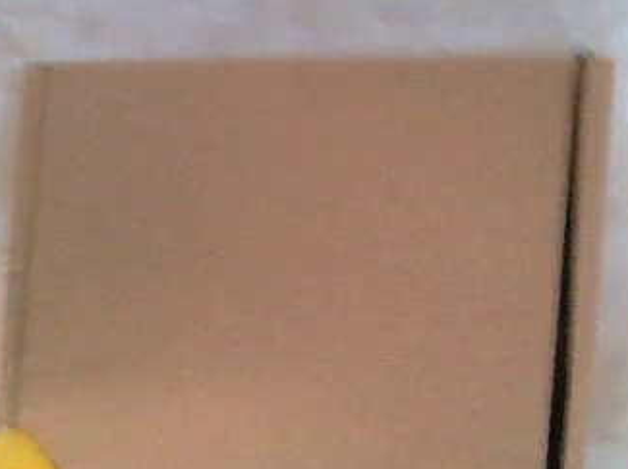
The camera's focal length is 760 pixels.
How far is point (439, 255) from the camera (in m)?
0.17
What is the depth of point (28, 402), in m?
0.21
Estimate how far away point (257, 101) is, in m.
0.19
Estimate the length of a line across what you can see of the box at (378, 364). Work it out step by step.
Real span ≈ 15.9 cm
Edge pixels: (6, 364), (590, 364)
Span in the image = 590 − 6 = 584 px
